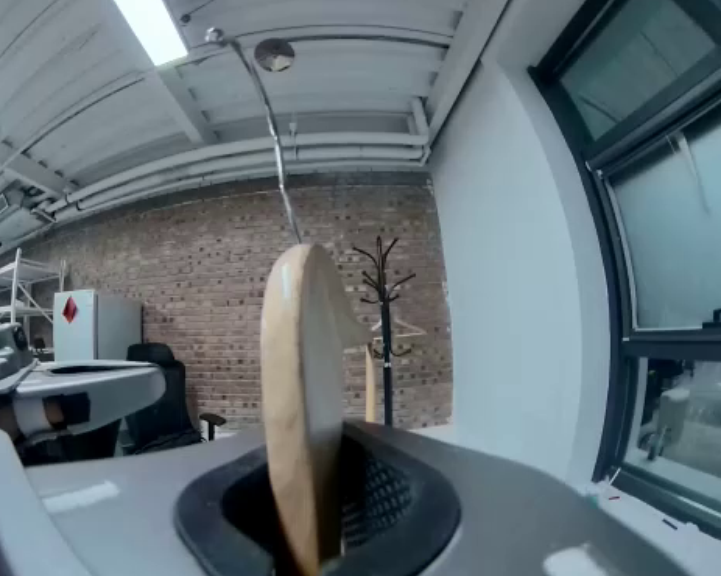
(1) What's the distance to the coat rack from the camera position? Write "none" for anything that's not in the picture.
Solution: 1.36 m
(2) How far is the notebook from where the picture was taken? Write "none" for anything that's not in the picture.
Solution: none
